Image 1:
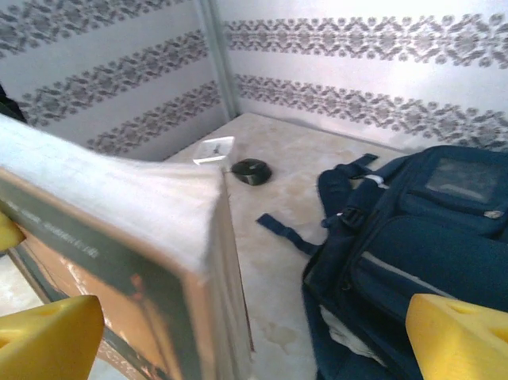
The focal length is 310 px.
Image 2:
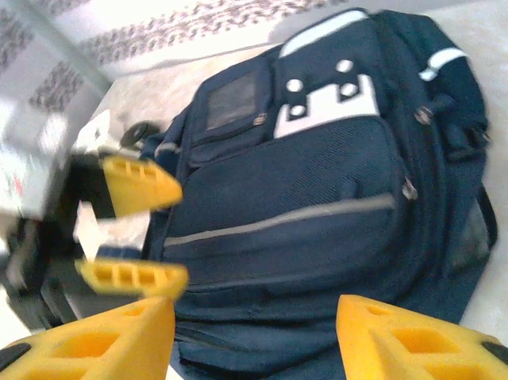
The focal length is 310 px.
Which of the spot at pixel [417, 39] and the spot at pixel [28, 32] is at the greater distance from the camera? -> The spot at pixel [28, 32].
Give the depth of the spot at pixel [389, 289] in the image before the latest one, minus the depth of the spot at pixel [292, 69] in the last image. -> -8.3 centimeters.
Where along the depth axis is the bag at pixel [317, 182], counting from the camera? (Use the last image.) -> Approximately 27.3 centimeters.
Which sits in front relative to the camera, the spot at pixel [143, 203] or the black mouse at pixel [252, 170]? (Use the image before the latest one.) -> The spot at pixel [143, 203].
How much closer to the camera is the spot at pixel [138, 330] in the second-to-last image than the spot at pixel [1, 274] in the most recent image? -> 4.7 centimeters.
